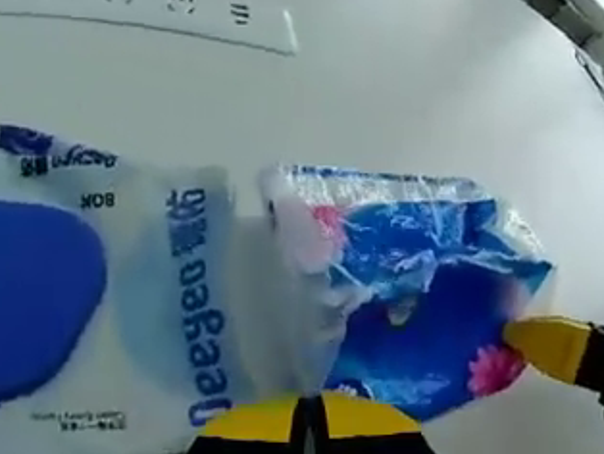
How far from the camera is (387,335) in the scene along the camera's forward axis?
0.143m

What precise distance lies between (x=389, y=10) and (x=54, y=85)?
1.065 feet

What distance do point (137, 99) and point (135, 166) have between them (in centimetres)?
5.0

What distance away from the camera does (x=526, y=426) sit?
0.194 m

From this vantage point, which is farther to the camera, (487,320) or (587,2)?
(587,2)

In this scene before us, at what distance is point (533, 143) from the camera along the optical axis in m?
0.371

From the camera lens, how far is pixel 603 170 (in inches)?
18.95

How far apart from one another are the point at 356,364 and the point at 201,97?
0.492 ft

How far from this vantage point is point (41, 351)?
0.352ft

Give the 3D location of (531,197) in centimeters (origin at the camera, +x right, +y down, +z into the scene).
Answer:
(20.0, -2.5, 31.3)

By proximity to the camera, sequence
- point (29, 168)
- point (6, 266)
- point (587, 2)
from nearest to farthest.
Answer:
point (6, 266) < point (29, 168) < point (587, 2)

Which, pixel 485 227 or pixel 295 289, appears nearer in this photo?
pixel 295 289

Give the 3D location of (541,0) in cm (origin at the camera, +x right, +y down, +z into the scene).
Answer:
(118.0, -110.7, 152.1)

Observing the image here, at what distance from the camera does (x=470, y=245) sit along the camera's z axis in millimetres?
184

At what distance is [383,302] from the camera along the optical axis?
0.140m

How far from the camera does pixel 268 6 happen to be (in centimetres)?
26.8

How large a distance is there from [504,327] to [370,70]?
0.669 ft
